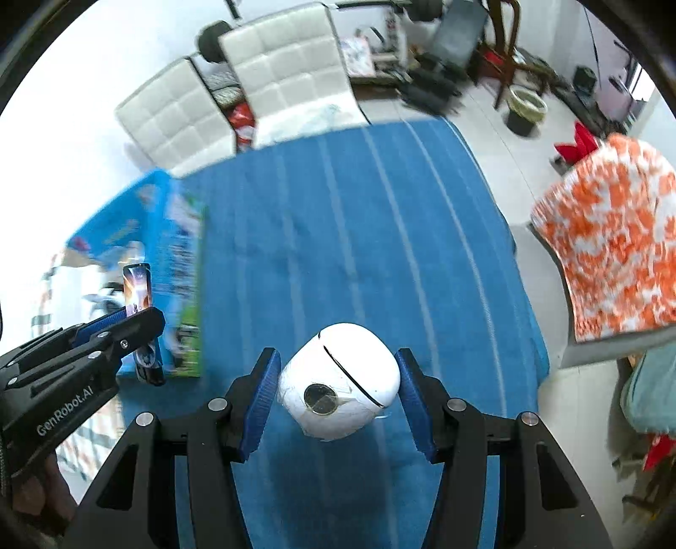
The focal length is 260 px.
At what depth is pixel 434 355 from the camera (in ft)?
0.694

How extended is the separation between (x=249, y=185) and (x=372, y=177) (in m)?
0.162

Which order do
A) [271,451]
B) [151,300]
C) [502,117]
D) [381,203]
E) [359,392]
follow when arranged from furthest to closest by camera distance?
[502,117]
[381,203]
[271,451]
[151,300]
[359,392]

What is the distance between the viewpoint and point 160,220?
23.5 cm

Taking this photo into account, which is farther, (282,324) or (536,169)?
(536,169)

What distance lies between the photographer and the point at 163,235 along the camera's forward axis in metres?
0.239

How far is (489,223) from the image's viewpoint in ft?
0.769

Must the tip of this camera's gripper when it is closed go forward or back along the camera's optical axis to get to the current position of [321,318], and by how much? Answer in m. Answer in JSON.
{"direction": "forward", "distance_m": 0.115}

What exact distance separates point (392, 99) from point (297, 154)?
4.470 ft

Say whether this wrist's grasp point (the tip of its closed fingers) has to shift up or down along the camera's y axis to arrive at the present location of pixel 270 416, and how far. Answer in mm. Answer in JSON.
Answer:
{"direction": "down", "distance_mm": 94}

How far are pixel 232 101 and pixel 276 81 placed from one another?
0.592 m

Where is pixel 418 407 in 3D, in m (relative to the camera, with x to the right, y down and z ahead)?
(0.029, 0.042, 0.078)

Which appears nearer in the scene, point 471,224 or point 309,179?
point 471,224

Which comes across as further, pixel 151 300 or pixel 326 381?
pixel 151 300

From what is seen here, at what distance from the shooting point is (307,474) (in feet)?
0.653

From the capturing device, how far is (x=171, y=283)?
246 mm

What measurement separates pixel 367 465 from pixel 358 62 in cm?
189.5

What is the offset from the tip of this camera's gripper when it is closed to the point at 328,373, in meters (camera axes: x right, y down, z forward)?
(-0.003, -0.004, -0.038)

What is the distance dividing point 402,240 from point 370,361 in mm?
180

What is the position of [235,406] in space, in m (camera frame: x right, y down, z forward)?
(-0.032, 0.039, 0.072)

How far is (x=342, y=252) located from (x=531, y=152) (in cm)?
141.7

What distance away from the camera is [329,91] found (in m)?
0.750

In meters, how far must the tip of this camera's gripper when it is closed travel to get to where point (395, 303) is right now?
0.119

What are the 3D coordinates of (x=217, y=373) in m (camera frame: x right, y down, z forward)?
(-0.127, 0.097, 0.249)

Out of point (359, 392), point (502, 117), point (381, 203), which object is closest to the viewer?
point (359, 392)

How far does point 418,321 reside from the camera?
224mm

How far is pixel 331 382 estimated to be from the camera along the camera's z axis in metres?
0.090
